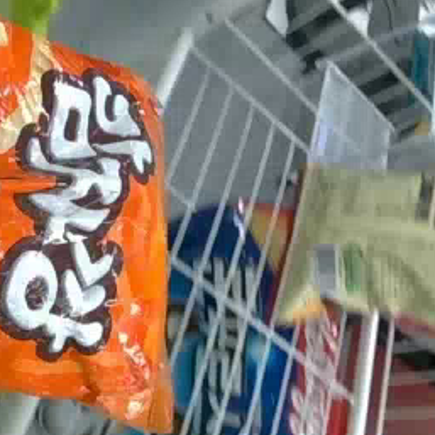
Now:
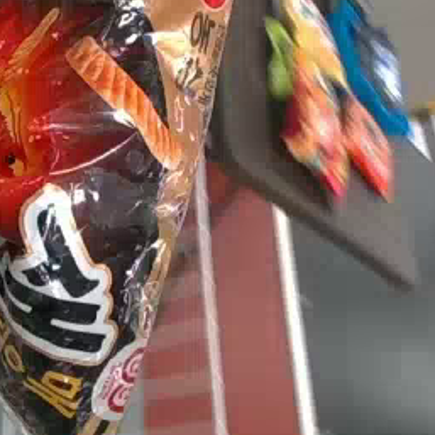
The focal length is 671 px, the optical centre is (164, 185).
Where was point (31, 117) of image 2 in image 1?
out of view
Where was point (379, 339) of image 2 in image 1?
out of view
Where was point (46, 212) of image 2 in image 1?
out of view
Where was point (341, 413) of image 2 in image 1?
out of view
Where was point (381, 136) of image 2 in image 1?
out of view
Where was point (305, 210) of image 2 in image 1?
out of view
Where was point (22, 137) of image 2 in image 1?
out of view
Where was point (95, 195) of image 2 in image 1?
out of view
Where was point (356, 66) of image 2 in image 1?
out of view
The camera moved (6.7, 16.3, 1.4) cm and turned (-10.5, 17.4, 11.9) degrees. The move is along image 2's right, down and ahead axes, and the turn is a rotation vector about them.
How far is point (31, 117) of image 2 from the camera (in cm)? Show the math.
Match in image 1: out of view, so can't triangulate
Estimated depth ≈ 16.9 cm
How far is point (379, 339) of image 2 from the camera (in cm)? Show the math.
Match in image 1: out of view, so can't triangulate
Estimated depth ≈ 311.5 cm
